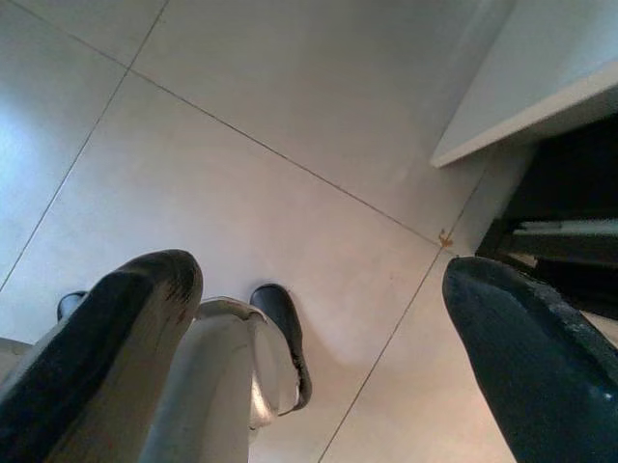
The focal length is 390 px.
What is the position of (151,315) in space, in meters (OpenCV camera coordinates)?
(-0.029, 0.017, 0.072)

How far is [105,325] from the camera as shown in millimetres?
62

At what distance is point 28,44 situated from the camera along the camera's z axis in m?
0.62

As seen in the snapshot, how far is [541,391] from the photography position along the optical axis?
6.6cm

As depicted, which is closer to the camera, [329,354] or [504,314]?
[504,314]

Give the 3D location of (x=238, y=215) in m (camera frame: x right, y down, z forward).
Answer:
(-0.113, -0.018, 0.621)

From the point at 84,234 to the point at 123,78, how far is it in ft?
0.84

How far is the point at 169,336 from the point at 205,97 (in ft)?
1.96

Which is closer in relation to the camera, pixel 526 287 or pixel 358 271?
pixel 526 287

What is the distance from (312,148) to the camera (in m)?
0.62

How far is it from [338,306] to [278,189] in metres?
0.21

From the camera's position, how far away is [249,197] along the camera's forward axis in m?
0.62

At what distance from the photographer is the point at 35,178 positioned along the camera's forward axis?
0.63 meters

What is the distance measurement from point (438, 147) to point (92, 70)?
1.852 ft

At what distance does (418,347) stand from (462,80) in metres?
0.43

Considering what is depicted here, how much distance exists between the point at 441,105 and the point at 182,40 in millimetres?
422

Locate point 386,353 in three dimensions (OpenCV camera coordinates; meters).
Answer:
(0.125, 0.204, 0.629)

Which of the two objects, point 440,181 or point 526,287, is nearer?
point 526,287

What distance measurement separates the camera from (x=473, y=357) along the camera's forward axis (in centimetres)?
8.7

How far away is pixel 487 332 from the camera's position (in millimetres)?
81

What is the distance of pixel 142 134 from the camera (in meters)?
0.62
